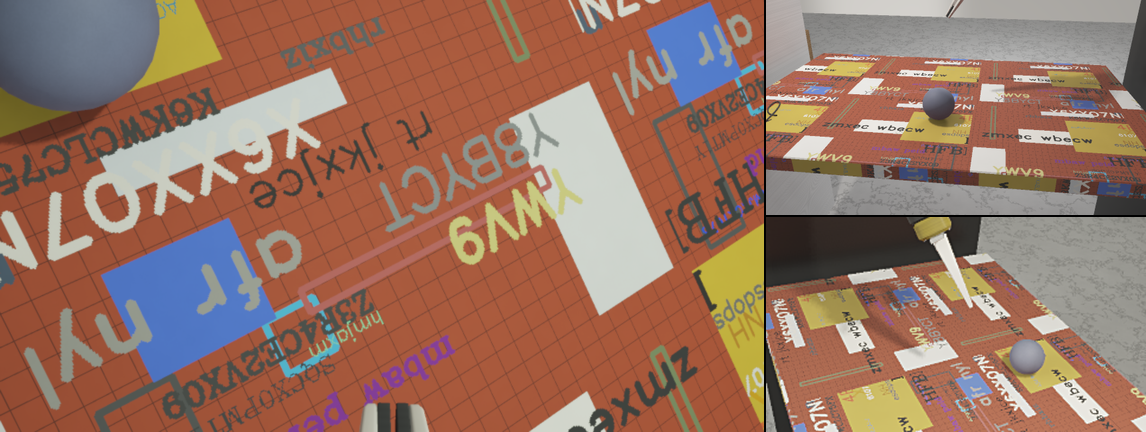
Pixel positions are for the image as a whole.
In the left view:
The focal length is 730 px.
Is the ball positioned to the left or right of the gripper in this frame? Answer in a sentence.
With respect to the fingers, the ball is located on the left.
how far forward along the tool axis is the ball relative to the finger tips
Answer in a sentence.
Along the gripper's pointing direction, the ball lies ahead of the fingertips by 13.3 cm.
